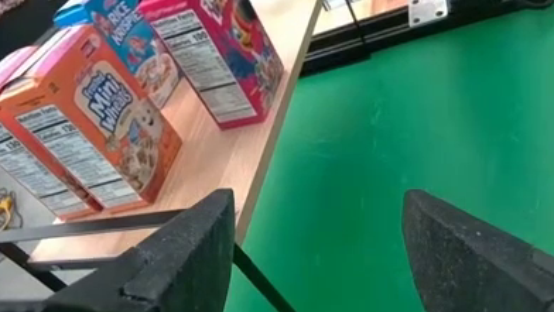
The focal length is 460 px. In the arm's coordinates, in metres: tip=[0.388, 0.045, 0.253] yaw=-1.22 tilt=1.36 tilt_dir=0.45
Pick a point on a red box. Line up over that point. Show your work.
Red box: at (197, 9)
Going straight down, the gripper lands: below the picture
Error right in the picture ≈ -0.068 m
Error up in the picture ≈ 0.211 m
Picture right, in the arm's axes = (cos(yaw), sin(yaw)) = (cos(-1.22), sin(-1.22)) = (0.344, -0.939)
Picture up, in the arm's axes = (-sin(yaw), cos(yaw)) = (0.939, 0.344)
Move = error right × picture right + error up × picture up = -0.068 × (0.344, -0.939) + 0.211 × (0.939, 0.344) = (0.175, 0.136) m
New position = tip + move = (0.388, 0.045) + (0.175, 0.136) = (0.563, 0.181) m
Distance to move = √(0.175² + 0.136²) = 0.222 m
Lined up before moving (within 0.02 m)? 0.222 ≥ 0.02, so no
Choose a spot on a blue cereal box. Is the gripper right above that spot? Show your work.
Blue cereal box: at (102, 3)
Going straight down, the gripper lands: below the picture
Error right in the picture ≈ -0.178 m
Error up in the picture ≈ 0.328 m
Picture right, in the arm's axes = (cos(yaw), sin(yaw)) = (cos(-1.22), sin(-1.22)) = (0.344, -0.939)
Picture up, in the arm's axes = (-sin(yaw), cos(yaw)) = (0.939, 0.344)
Move = error right × picture right + error up × picture up = -0.178 × (0.344, -0.939) + 0.328 × (0.939, 0.344) = (0.247, 0.280) m
New position = tip + move = (0.388, 0.045) + (0.247, 0.280) = (0.635, 0.325) m
Distance to move = √(0.247² + 0.280²) = 0.373 m
Lined up (within 0.02 m)? 0.373 ≥ 0.02, so no
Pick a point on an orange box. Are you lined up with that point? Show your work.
Orange box: at (74, 98)
Going straight down, the gripper lands: below the picture
Error right in the picture ≈ -0.159 m
Error up in the picture ≈ 0.176 m
Picture right, in the arm's axes = (cos(yaw), sin(yaw)) = (cos(-1.22), sin(-1.22)) = (0.344, -0.939)
Picture up, in the arm's axes = (-sin(yaw), cos(yaw)) = (0.939, 0.344)
Move = error right × picture right + error up × picture up = -0.159 × (0.344, -0.939) + 0.176 × (0.939, 0.344) = (0.111, 0.210) m
New position = tip + move = (0.388, 0.045) + (0.111, 0.210) = (0.499, 0.255) m
Distance to move = √(0.111² + 0.210²) = 0.238 m
Lined up (within 0.02 m)? 0.238 ≥ 0.02, so no
